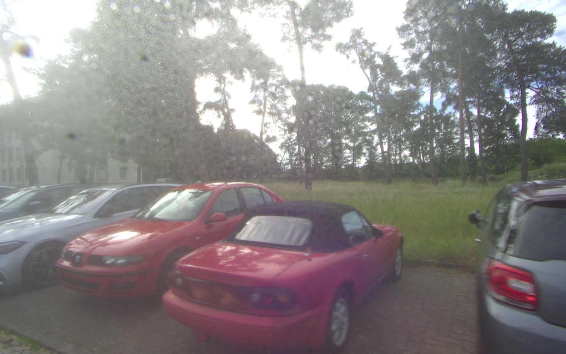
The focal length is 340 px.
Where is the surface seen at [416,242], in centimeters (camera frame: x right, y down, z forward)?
(247, 116, 627)

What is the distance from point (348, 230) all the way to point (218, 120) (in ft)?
40.6

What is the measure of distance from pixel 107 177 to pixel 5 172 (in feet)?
65.4

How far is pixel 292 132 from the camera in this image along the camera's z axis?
60.2 metres

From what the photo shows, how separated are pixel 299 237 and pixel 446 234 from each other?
13.8 feet

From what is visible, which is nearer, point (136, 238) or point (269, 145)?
point (136, 238)

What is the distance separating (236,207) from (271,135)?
53.0m

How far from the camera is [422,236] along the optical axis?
6720 millimetres

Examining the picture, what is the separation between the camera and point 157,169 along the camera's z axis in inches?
1083

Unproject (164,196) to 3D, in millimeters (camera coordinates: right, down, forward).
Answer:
(-2070, 323, 5869)

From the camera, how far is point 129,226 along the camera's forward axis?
459cm

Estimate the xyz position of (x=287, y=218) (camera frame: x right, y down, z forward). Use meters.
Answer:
(0.05, 0.41, 3.55)

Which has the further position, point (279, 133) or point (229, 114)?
point (279, 133)

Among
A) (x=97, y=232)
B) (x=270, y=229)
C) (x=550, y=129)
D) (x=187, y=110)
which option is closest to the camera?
(x=270, y=229)

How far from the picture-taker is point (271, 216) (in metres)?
3.63

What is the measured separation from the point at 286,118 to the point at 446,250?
5086cm

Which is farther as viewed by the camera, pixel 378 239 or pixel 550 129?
pixel 550 129

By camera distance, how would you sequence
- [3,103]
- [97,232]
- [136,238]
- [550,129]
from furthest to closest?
[550,129] > [3,103] > [97,232] > [136,238]

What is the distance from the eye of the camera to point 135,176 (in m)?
67.3

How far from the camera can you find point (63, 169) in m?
55.5

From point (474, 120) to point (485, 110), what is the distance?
550 centimetres

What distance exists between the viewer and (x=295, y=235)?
4.38 m

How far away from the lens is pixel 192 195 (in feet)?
17.8
